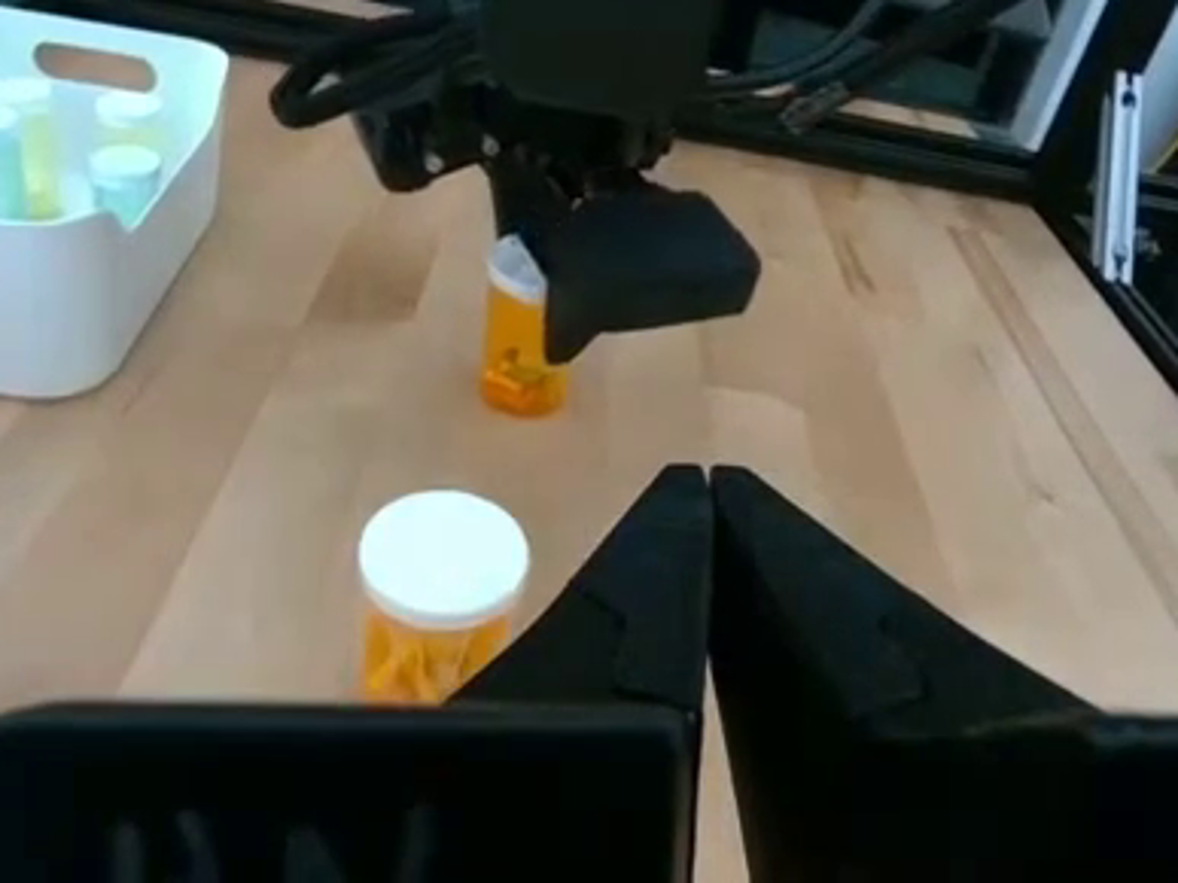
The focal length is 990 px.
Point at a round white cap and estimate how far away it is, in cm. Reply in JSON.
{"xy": [442, 546], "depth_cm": 26.6}
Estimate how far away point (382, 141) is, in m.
0.327
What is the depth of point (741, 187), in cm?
67.9
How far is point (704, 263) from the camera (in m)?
0.311
